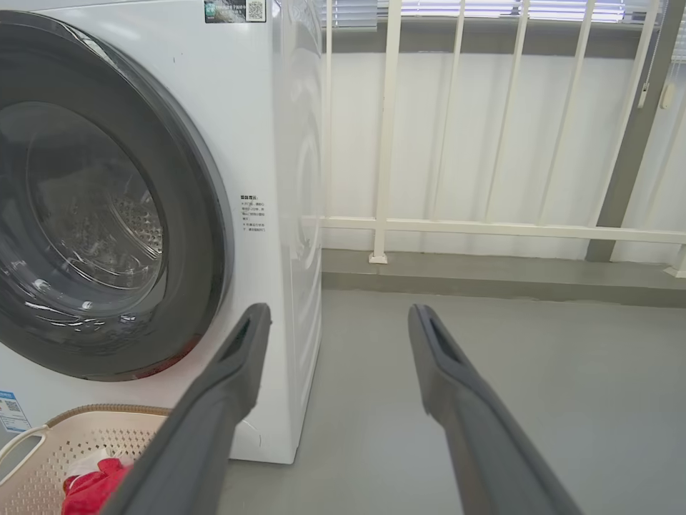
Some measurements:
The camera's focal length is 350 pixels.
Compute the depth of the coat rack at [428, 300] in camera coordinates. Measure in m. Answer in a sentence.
I can't find the coat rack in this picture.

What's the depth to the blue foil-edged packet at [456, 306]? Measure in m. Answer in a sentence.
I can't find the blue foil-edged packet in this picture.

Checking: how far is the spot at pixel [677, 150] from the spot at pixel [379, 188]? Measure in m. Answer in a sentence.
The distance from the spot at pixel [677, 150] to the spot at pixel [379, 188] is 1.01 m.

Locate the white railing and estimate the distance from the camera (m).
[514, 231], 1.38 m

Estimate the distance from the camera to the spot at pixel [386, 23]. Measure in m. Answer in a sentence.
In camera coordinates, the spot at pixel [386, 23] has a depth of 1.26 m.

